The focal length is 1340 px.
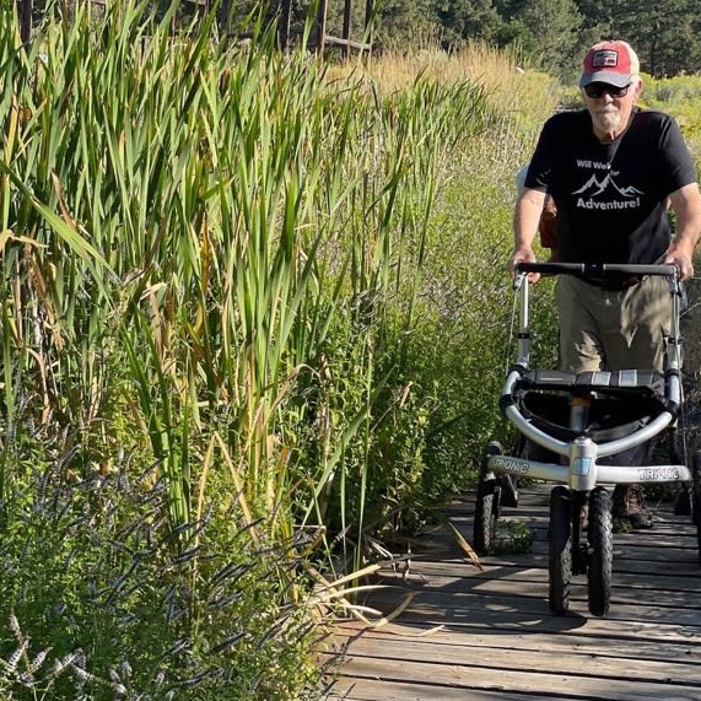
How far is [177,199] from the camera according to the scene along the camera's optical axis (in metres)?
3.54

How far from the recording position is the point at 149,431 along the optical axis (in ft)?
10.7

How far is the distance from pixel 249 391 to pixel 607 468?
51.2 inches

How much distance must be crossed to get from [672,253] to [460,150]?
217 inches

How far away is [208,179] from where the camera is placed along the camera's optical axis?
3667 millimetres

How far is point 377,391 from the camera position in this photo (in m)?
4.53

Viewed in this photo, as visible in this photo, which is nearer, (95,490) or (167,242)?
(95,490)

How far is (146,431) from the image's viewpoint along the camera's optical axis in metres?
3.36

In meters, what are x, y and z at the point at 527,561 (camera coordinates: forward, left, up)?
(4.94, -0.65, -0.77)

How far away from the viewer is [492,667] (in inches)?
155

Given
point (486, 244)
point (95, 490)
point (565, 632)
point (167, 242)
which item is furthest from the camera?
point (486, 244)

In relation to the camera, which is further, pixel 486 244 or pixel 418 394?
pixel 486 244

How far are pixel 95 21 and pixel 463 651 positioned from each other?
7.84 ft

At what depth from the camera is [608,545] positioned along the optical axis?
422cm

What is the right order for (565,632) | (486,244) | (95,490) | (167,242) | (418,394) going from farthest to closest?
(486,244) → (418,394) → (565,632) → (167,242) → (95,490)

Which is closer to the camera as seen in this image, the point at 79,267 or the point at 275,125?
the point at 79,267

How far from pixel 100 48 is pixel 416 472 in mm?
1914

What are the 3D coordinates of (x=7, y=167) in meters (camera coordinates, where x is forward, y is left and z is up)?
(3.16, 0.81, 0.43)

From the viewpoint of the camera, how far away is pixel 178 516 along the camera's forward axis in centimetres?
337

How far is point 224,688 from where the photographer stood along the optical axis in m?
2.95

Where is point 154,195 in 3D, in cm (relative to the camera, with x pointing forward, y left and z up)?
(367, 54, 43)

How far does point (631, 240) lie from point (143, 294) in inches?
87.9

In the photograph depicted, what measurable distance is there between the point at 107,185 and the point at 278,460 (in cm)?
90
